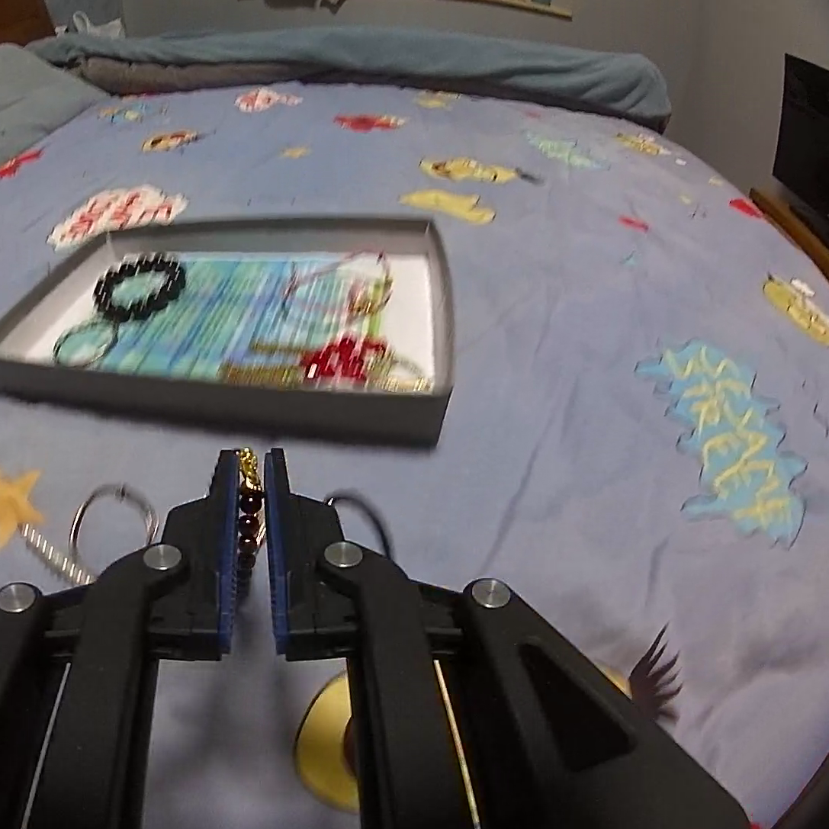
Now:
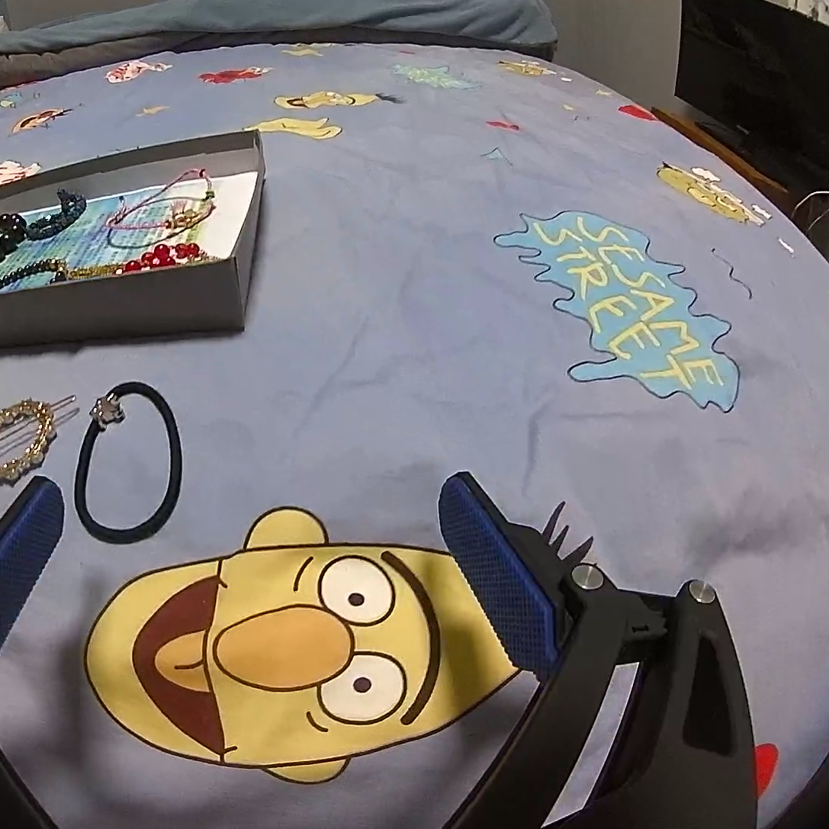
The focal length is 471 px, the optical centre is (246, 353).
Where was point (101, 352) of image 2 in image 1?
[301, 449]
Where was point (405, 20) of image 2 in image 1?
[529, 78]
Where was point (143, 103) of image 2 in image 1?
[282, 142]
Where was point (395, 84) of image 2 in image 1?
[530, 158]
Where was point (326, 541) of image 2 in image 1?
hidden
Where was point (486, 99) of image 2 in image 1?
[615, 186]
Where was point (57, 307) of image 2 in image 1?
[259, 404]
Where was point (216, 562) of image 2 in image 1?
hidden
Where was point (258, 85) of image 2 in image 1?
[397, 139]
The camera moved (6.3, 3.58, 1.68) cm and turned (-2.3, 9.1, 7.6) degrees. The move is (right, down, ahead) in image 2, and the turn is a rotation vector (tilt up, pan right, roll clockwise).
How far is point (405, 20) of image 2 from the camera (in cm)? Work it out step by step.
Same point in image 1: (529, 78)
Lens distortion: too large to triangulate
Depth ≈ 87.2 cm
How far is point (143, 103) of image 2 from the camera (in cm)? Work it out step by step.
Same point in image 1: (282, 142)
Lens distortion: too large to triangulate
Depth ≈ 63.4 cm
